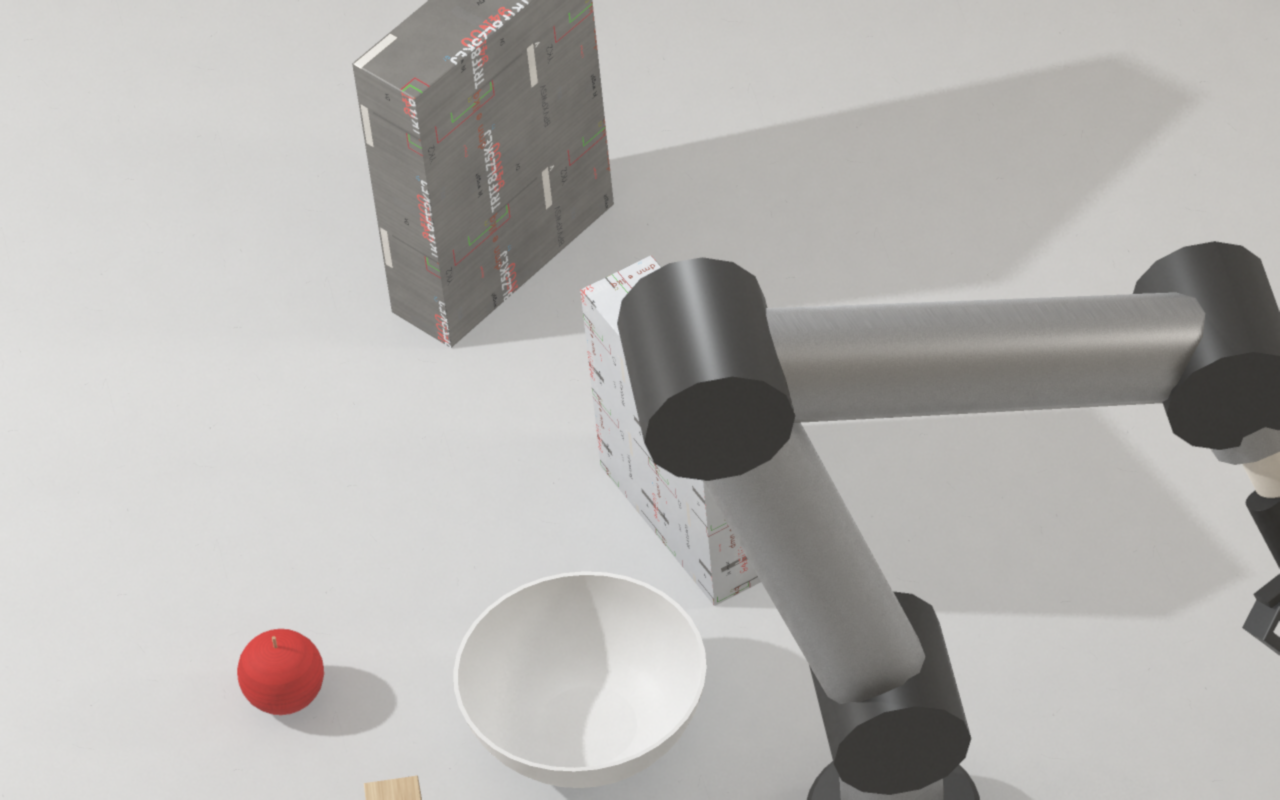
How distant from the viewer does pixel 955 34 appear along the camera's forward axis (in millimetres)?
3685

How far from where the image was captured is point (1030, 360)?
287.8 cm

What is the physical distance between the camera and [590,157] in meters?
3.528

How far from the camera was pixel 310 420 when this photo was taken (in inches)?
136.34

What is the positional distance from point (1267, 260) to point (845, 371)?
780 mm

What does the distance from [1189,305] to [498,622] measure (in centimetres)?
57.5

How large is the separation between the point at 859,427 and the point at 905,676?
0.446 m

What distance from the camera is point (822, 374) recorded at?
2800mm

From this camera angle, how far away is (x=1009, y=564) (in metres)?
3.327

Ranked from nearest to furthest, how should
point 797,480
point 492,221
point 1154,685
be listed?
1. point 797,480
2. point 1154,685
3. point 492,221

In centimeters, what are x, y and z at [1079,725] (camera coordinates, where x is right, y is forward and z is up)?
(30.1, 322.9, -22.3)

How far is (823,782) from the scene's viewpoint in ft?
10.394

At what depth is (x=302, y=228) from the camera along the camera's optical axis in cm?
359.4

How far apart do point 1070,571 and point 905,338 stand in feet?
1.739

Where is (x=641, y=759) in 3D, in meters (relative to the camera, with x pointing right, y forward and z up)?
(0.001, 3.159, -0.241)

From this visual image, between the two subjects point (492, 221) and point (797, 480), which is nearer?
point (797, 480)

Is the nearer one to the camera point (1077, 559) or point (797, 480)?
point (797, 480)
